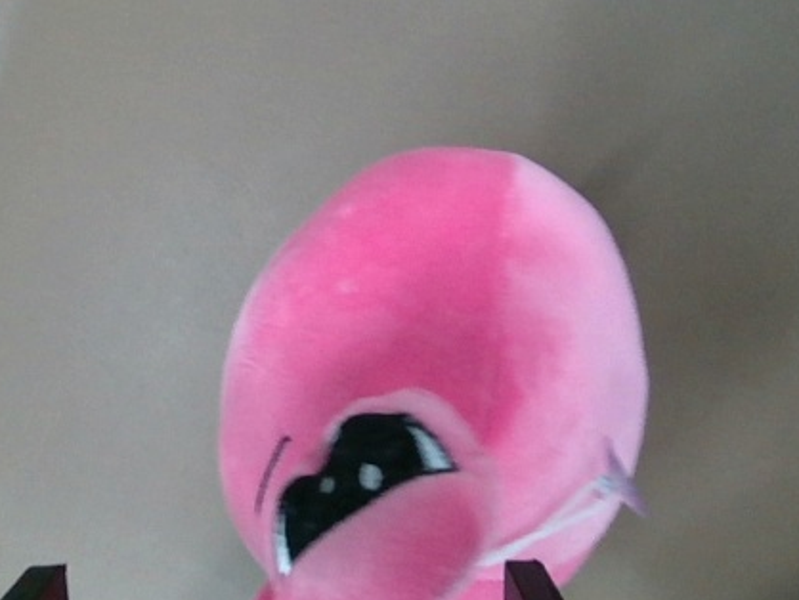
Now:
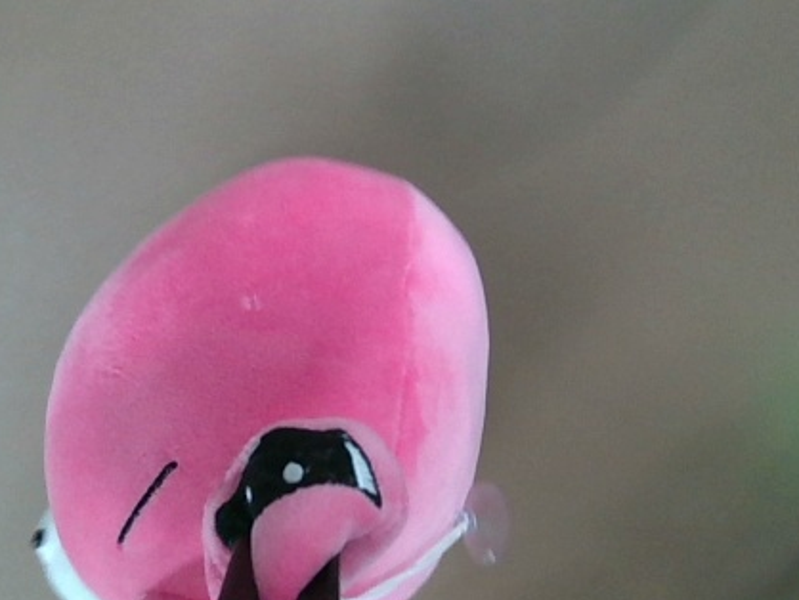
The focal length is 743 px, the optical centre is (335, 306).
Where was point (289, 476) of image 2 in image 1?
moved
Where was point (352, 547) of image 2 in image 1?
moved
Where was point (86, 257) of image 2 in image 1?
[381, 101]
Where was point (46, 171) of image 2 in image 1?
[347, 7]
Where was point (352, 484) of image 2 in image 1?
moved
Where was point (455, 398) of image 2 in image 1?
moved
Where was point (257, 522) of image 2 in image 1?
moved
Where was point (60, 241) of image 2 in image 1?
[355, 85]
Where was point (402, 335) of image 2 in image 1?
moved
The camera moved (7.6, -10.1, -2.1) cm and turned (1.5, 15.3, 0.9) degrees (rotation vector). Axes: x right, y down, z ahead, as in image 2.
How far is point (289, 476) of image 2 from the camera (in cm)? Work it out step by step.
In image 1: it moved, so can't triangulate
Depth ~ 14.4 cm
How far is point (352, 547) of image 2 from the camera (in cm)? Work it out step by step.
In image 1: it moved, so can't triangulate
Depth ~ 14.5 cm
